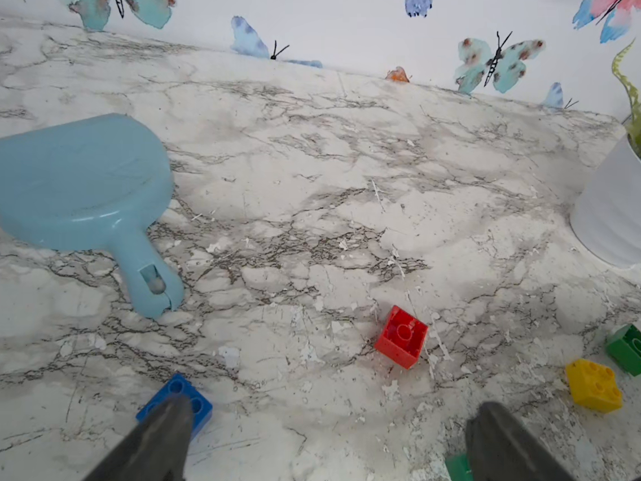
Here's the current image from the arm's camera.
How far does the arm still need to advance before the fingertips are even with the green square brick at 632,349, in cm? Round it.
19 cm
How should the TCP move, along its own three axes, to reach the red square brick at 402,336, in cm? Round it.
right by 6 cm / down by 14 cm / forward by 16 cm
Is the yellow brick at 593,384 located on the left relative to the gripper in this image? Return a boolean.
false
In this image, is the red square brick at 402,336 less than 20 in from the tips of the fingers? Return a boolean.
true
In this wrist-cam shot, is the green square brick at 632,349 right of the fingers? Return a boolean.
true
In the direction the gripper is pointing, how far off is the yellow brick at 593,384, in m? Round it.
0.16 m
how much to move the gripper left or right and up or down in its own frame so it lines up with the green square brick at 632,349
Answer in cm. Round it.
right by 28 cm / down by 18 cm
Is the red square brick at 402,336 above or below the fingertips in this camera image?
above
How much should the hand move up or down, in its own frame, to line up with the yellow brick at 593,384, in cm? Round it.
down by 18 cm
